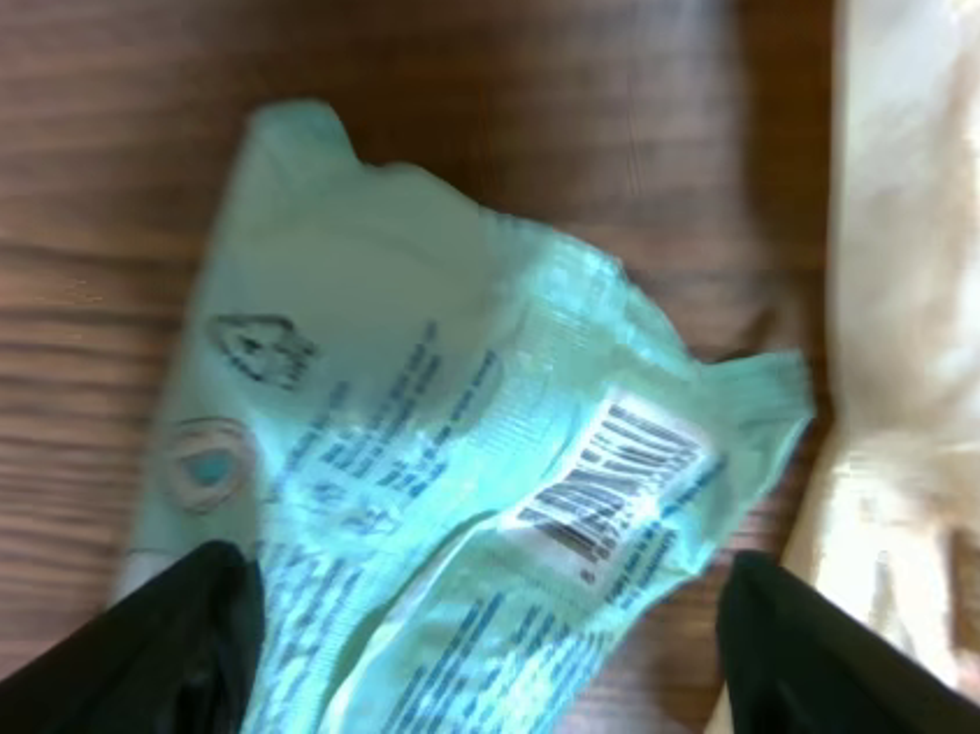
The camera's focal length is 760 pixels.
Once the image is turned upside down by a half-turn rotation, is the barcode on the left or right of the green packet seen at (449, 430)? left
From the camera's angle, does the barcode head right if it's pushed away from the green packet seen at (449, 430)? yes
